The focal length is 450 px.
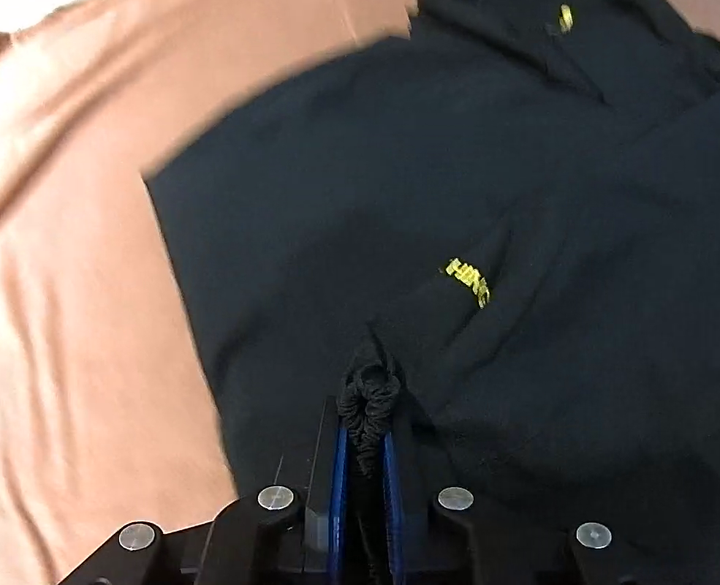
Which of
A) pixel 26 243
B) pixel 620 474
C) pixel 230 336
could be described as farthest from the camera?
pixel 26 243

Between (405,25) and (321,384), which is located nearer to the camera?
(321,384)

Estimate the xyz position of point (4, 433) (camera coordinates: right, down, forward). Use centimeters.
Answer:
(-18.5, 7.4, 17.0)

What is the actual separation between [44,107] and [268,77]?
0.756ft

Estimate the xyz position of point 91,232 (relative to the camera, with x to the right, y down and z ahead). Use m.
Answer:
(-0.157, -0.035, 0.227)

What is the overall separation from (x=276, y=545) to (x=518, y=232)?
152mm

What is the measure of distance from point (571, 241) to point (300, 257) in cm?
11.3

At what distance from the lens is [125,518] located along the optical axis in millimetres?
150

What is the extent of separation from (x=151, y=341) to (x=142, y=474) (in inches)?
2.42

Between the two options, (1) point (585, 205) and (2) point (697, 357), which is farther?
(1) point (585, 205)

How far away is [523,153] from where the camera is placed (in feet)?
0.660

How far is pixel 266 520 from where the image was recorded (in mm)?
70

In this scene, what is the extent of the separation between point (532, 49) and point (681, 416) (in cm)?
23.0

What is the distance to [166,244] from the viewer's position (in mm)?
199

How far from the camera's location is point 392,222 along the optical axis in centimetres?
18.3

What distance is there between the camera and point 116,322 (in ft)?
0.643

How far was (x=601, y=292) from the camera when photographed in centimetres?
16.3

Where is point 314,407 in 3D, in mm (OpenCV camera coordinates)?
(-15, 39, 149)

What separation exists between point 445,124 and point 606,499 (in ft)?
0.604

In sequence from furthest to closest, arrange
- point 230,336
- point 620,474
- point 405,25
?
point 405,25
point 230,336
point 620,474

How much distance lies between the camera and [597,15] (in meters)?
0.278

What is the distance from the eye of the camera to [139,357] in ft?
0.610
